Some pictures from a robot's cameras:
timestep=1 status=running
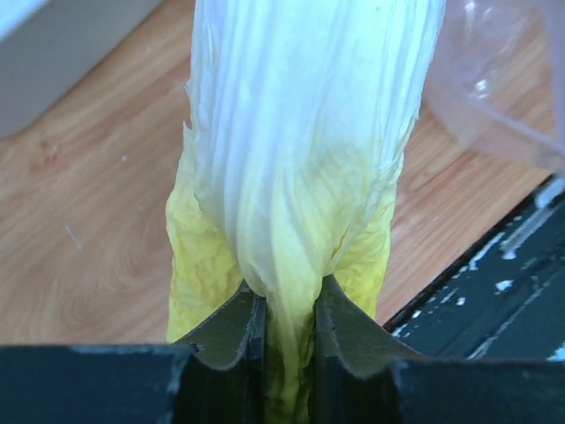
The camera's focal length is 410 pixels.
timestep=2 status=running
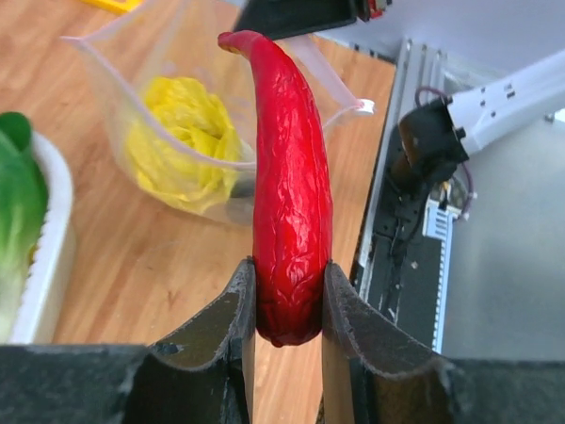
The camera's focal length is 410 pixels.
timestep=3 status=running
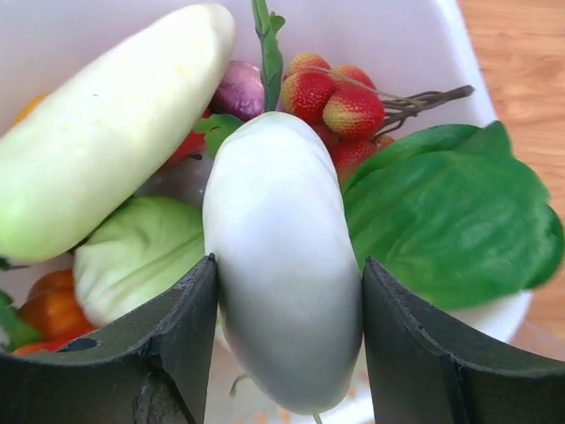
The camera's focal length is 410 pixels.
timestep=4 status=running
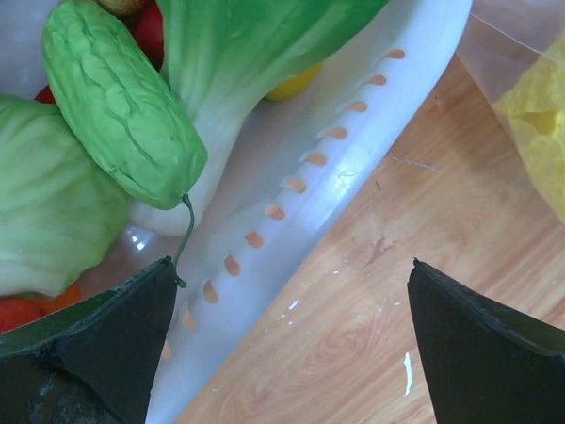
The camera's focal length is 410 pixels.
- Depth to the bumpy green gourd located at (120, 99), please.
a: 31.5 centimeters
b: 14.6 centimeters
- b
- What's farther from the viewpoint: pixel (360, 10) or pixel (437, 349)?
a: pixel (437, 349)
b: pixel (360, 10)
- b
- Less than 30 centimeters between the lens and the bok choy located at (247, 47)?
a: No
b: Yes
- b
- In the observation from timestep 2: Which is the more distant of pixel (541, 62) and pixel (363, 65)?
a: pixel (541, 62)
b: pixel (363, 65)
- b
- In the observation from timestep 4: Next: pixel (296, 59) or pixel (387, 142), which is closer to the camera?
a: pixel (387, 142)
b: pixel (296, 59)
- a
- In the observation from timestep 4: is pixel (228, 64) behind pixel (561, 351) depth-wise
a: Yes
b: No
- a
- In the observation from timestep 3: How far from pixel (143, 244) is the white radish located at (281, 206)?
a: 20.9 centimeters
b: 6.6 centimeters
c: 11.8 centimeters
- c
